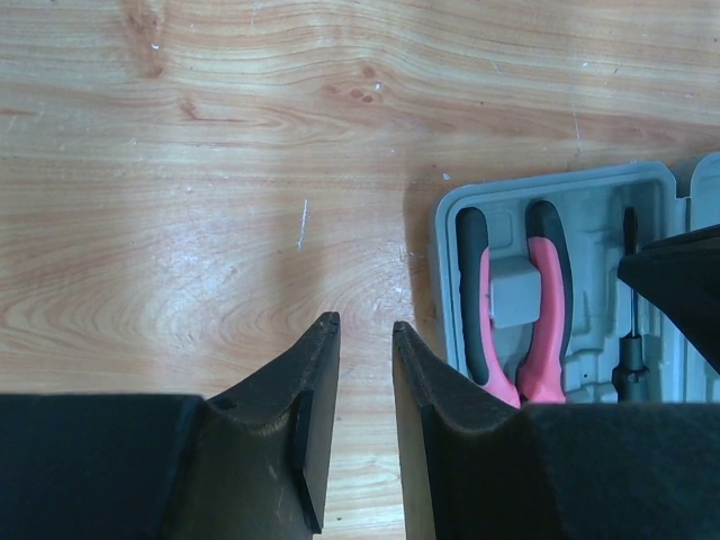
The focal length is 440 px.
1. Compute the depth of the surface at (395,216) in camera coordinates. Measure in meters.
0.207 m
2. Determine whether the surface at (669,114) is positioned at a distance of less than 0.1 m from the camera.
No
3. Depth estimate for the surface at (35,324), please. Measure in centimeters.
18.3 cm
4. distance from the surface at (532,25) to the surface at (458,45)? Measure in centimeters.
3.9 cm
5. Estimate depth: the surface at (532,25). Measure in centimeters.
20.4 cm
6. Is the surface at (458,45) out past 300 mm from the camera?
No
